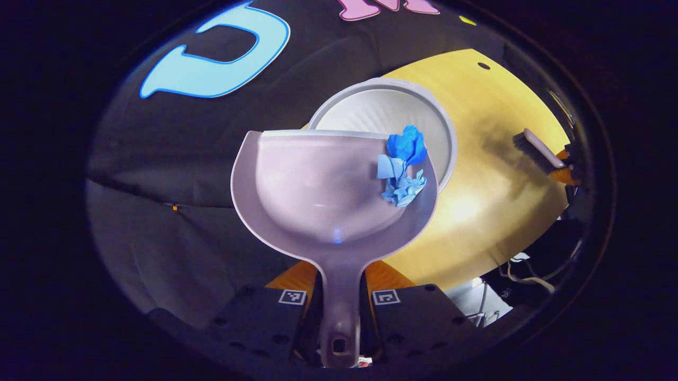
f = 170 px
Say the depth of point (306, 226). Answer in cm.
14.8
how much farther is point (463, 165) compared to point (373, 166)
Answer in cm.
7.1
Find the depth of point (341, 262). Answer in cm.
11.4
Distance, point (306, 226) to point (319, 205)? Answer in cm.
2.4
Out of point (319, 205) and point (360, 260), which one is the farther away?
point (319, 205)
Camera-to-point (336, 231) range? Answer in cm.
14.8
